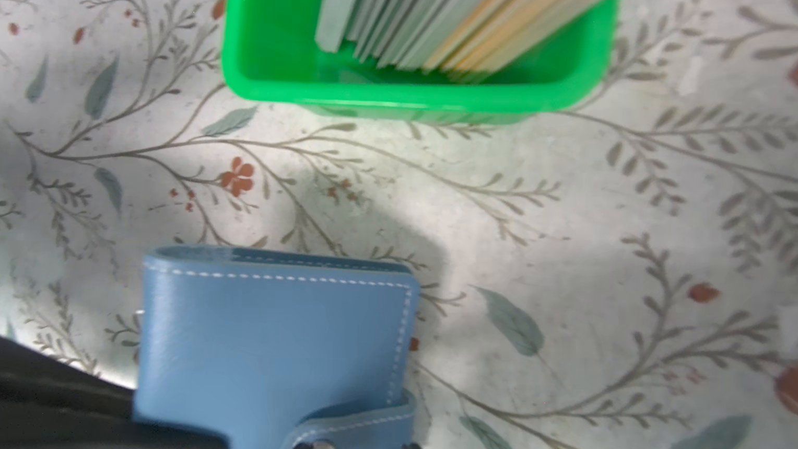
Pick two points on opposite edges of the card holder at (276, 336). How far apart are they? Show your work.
True span ~ 7.6 cm
Edges: (134, 413), (411, 426)
Apparent span = sqrt((411 - 134)**2 + (426 - 413)**2) = 277 px
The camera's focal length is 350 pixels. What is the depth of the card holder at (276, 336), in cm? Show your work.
Distance = focal length * true span / apparent span = 350 * 7.6 / 277 = 9.6 cm
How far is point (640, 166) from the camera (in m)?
0.10
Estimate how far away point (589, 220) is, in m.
0.11
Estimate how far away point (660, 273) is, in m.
0.10
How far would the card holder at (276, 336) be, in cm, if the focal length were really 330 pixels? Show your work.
Distance = focal length * true span / apparent span = 330 * 7.6 / 277 = 9.1 cm
